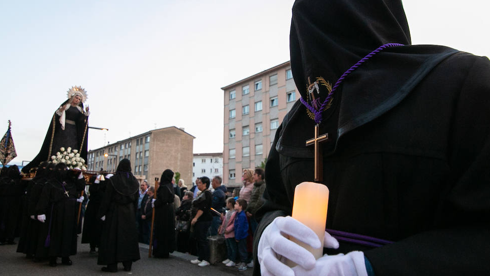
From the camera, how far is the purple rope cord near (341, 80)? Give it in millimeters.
Its depth is about 856 millimeters.
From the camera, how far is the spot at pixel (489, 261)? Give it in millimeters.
Its depth is about 602 millimeters.
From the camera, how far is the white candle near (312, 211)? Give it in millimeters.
Its depth is about 680 millimeters.
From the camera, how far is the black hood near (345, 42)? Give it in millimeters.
Its depth is about 900 millimeters.
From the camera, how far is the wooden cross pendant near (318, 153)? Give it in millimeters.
Its depth is about 817 millimeters.
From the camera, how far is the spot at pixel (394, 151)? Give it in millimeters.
Its depth is about 729 millimeters.
